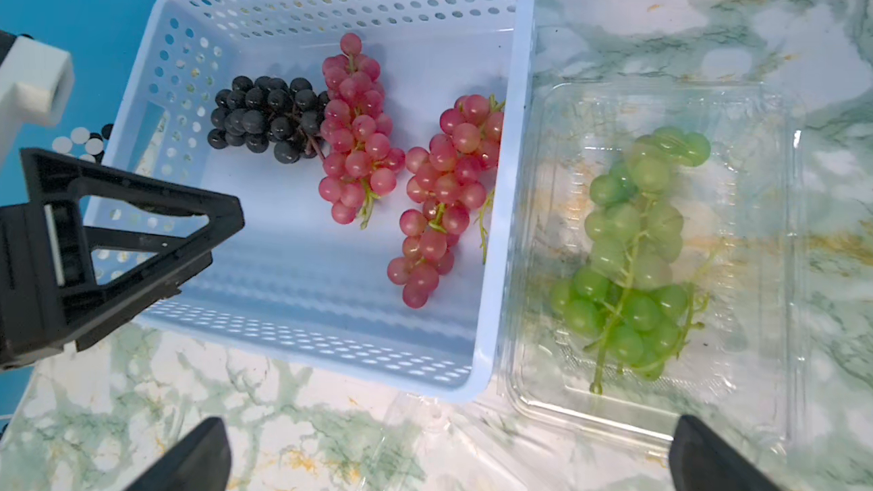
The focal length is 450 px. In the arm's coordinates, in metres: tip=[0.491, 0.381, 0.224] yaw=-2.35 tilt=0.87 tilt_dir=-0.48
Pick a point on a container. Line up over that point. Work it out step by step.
Container: pixel (297, 298)
Where the gripper would land: (550, 392)
Offset right in the picture ≈ -0.188 m
Offset up in the picture ≈ 0.059 m
Picture right, in the arm's axes = (cos(yaw), sin(yaw)) = (cos(-2.35), sin(-2.35)) = (-0.703, -0.711)
Picture up, in the arm's axes = (-sin(yaw), cos(yaw)) = (0.711, -0.703)
Move = offset right × picture right + offset up × picture up = -0.188 × (-0.703, -0.711) + 0.059 × (0.711, -0.703) = (0.174, 0.092) m
Goal = tip + move = (0.491, 0.381) + (0.174, 0.092) = (0.665, 0.473) m
Length of the move = √(0.174² + 0.092²) = 0.197 m
Lined up to begin with (within 0.02 m)? 0.197 ≥ 0.02, so no
